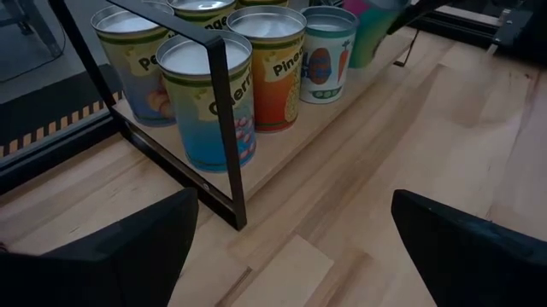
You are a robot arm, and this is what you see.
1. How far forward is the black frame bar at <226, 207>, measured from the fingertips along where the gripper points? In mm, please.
117
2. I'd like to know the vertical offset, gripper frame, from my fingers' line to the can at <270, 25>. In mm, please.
80 up
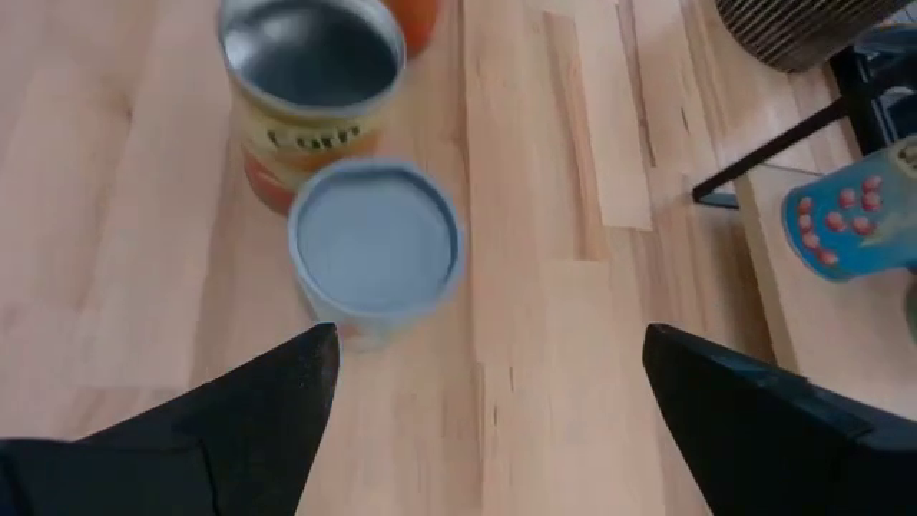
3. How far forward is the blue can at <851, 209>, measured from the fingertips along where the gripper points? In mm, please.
158
